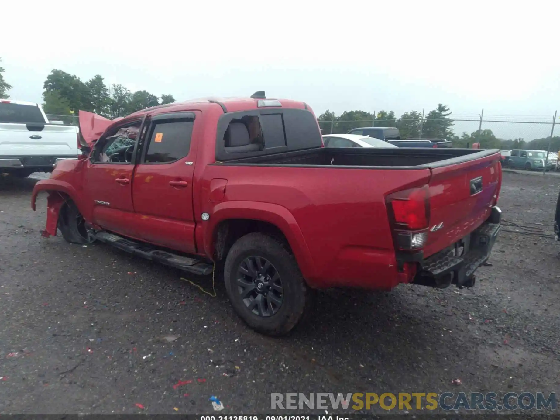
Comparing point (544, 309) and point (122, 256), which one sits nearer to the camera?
point (544, 309)

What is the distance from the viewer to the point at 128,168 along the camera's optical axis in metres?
4.32

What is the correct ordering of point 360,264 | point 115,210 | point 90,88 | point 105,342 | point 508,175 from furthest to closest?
point 90,88 > point 508,175 > point 115,210 > point 105,342 > point 360,264

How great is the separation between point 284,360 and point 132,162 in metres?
2.56

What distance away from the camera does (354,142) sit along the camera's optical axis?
10.1 meters

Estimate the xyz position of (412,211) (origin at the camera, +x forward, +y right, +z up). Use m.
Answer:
(2.50, 0.81, -0.01)

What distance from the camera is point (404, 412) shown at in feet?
8.53

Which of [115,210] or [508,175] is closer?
[115,210]

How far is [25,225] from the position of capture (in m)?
6.79

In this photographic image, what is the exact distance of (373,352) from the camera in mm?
3234

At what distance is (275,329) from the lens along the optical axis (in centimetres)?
327

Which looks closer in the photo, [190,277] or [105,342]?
[105,342]

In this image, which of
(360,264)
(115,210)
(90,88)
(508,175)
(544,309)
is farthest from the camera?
(90,88)

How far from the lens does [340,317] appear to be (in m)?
3.78

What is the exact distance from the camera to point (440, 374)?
2970mm

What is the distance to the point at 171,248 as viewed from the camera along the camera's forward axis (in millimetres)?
4082

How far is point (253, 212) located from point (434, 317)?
201 centimetres

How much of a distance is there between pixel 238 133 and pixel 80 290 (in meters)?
2.35

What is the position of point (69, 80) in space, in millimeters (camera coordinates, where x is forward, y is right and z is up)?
(38585, -19947, 12300)

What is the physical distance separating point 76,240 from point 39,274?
1154 mm

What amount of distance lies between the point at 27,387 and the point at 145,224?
182cm

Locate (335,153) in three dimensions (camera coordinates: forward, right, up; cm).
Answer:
(476, 65, 66)

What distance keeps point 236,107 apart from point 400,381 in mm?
2725
